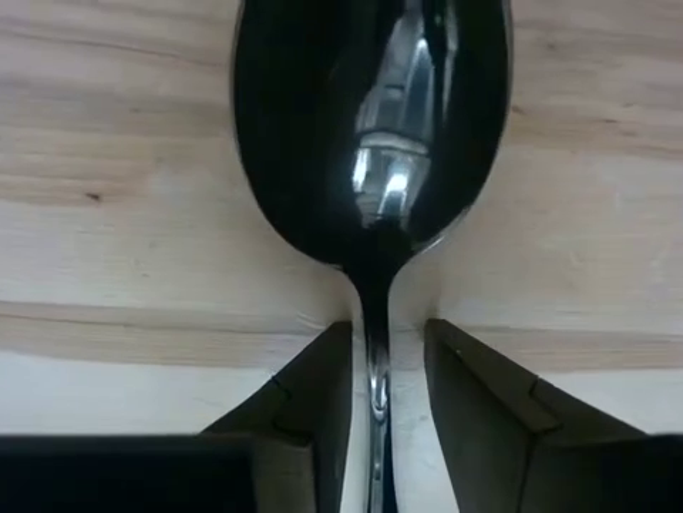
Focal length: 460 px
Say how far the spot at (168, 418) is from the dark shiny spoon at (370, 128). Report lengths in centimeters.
9 cm
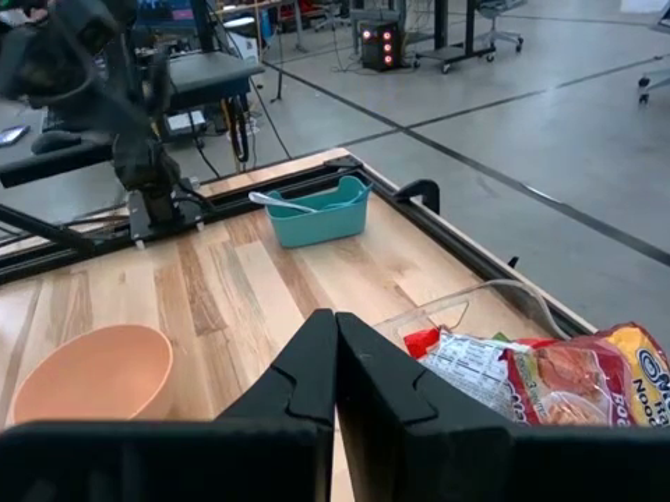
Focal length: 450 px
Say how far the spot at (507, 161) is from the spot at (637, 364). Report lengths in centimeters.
280 cm
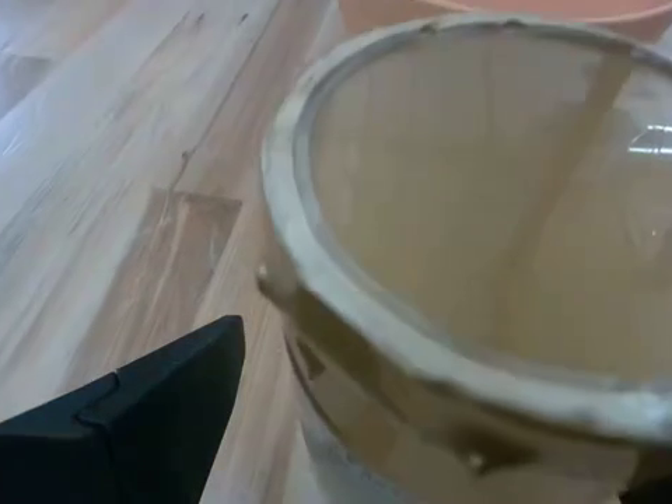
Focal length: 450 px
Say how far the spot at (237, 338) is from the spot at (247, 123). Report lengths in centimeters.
16 cm
